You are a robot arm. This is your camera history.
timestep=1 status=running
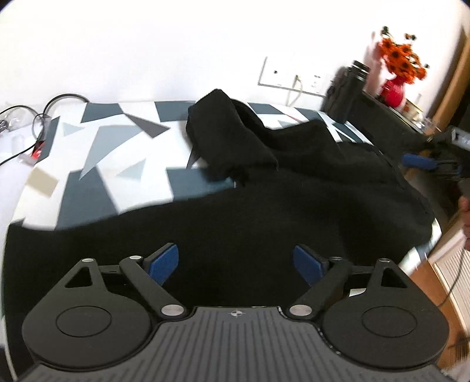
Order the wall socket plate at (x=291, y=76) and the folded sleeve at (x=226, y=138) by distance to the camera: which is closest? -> folded sleeve
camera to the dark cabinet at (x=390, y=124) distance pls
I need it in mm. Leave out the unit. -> 595
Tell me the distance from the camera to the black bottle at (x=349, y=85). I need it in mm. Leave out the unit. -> 594
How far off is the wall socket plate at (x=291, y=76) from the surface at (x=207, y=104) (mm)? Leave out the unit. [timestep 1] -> 336
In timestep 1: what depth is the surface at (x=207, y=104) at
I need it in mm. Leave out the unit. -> 385
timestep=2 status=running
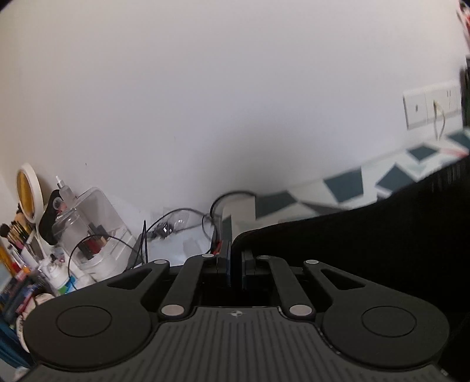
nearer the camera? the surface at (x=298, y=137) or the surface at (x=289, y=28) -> surface at (x=289, y=28)
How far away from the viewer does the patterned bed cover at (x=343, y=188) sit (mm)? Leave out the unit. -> 443
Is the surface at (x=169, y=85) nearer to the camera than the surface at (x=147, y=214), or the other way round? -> surface at (x=169, y=85)
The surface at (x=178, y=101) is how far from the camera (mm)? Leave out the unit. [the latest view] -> 434
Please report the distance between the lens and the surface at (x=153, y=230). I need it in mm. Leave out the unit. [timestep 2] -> 593
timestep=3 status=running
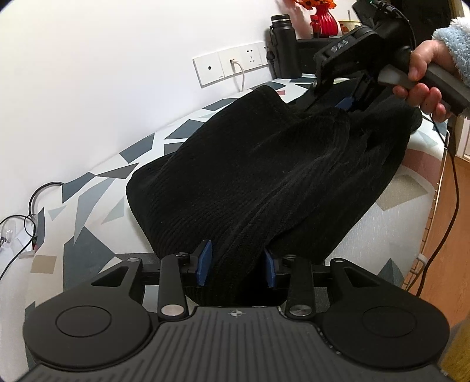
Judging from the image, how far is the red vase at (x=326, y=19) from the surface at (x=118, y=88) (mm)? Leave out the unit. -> 759
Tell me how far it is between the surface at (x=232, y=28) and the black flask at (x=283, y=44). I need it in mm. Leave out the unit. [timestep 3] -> 166
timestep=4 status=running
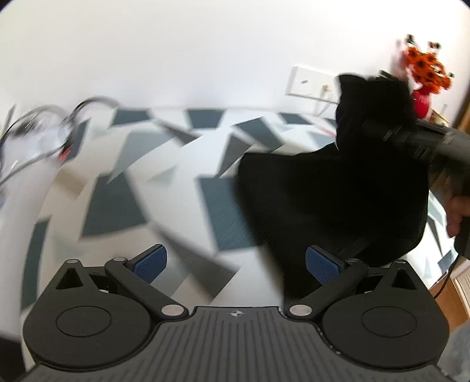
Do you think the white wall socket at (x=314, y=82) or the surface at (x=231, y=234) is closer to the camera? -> surface at (x=231, y=234)
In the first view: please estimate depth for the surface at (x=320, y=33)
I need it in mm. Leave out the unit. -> 480
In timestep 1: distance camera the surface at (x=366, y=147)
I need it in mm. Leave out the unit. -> 545
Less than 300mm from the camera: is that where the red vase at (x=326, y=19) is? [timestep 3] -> nope
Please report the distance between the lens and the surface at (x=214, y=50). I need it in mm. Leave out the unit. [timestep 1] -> 460
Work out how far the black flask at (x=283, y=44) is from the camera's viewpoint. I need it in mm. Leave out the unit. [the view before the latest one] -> 555
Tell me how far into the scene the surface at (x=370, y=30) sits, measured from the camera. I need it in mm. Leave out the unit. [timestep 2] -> 284
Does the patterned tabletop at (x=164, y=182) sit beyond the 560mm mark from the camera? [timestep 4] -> nope
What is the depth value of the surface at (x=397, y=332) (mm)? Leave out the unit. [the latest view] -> 40
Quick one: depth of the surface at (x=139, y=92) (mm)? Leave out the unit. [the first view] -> 473
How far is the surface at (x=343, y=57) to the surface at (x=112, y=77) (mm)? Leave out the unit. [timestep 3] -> 498
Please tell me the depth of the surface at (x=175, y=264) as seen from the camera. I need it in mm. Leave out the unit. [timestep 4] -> 241
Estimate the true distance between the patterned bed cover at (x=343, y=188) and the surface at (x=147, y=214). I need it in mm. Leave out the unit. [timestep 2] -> 531
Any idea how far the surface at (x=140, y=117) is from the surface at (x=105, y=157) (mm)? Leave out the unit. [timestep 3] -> 136
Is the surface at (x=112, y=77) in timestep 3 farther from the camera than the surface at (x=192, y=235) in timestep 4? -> yep
